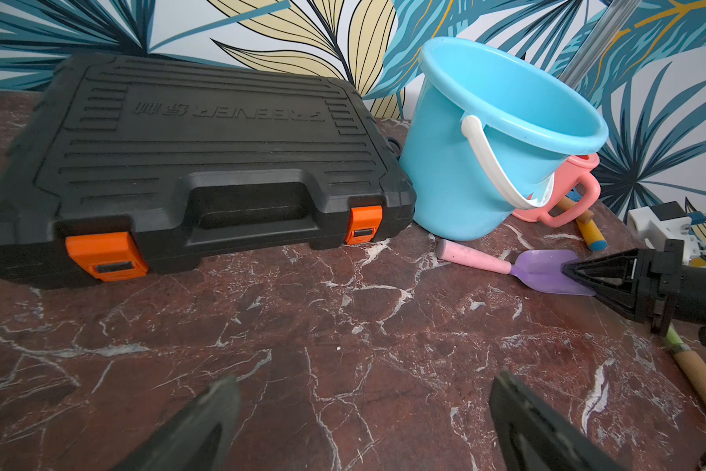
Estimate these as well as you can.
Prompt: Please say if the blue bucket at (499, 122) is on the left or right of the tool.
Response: Right, I think.

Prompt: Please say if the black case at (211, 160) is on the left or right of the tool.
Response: Left, I think.

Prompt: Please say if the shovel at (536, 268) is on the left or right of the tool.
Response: Right, I think.

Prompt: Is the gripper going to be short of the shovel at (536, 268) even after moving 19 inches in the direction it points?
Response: No.

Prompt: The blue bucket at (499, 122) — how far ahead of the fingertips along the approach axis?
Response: Around 0.181 metres to go.

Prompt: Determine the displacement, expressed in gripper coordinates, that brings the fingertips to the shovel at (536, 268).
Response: The hand-frame displacement from the fingertips to the shovel at (536, 268) is 0.242 metres right, 0.120 metres down and 0.248 metres forward.

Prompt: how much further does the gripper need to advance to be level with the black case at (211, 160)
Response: Approx. 0.200 metres.

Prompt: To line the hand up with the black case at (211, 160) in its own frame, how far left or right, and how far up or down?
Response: The sideways and vertical offset from the gripper's axis to the black case at (211, 160) is 0.149 metres left and 0.031 metres up.

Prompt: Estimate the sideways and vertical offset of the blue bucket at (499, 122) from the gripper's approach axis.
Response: It's 0.117 metres right and 0.065 metres up in the gripper's frame.

